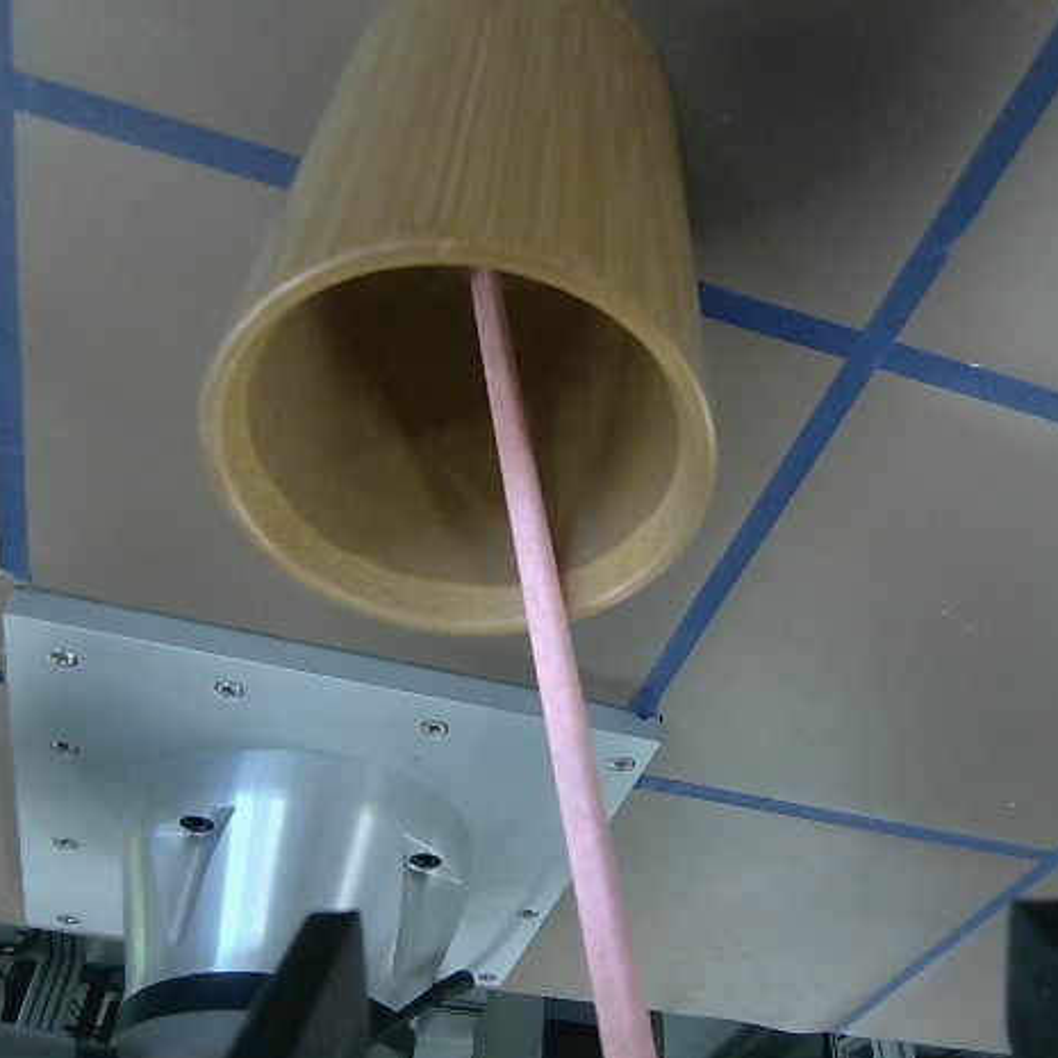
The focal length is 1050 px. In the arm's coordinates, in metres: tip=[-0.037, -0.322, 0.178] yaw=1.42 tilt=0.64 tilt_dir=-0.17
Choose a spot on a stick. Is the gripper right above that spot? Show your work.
Stick: at (554, 685)
Spot straight below the gripper: (645, 319)
Gap right in the image ≈ -0.019 m
Gap up in the image ≈ 0.021 m, after correcting for the viewing angle (in raw pixels, the point is below the landing spot)
Image right, in the arm's axes = (cos(yaw), sin(yaw)) = (cos(1.42), sin(1.42)) = (0.150, 0.989)
Image up, in the arm's axes = (-sin(yaw), cos(yaw)) = (-0.989, 0.150)
Move = gap right * image right + gap up * image up = -0.019 * (0.150, 0.989) + 0.021 * (-0.989, 0.150) = (-0.024, -0.016) m
New position = tip + move = (-0.037, -0.322) + (-0.024, -0.016) = (-0.061, -0.338) m
Length of the move = sqrt((-0.024)^2 + (-0.016)^2) = 0.029 m
Lined up (within 0.02 m)? 0.029 >= 0.02, so no
